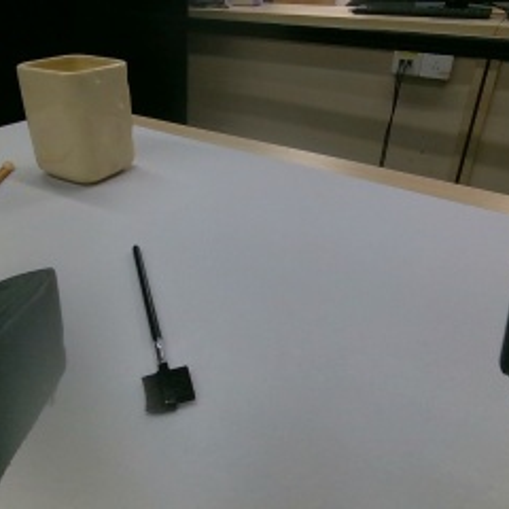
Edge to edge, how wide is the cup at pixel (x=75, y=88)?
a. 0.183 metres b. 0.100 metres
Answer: b. 0.100 metres
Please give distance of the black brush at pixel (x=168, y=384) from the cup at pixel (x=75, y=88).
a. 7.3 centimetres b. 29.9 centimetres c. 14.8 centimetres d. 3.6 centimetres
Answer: b. 29.9 centimetres
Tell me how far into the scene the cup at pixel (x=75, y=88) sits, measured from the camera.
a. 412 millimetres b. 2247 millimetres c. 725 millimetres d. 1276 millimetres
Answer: a. 412 millimetres
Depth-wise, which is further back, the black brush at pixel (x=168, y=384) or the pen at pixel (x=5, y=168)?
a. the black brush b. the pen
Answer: b. the pen
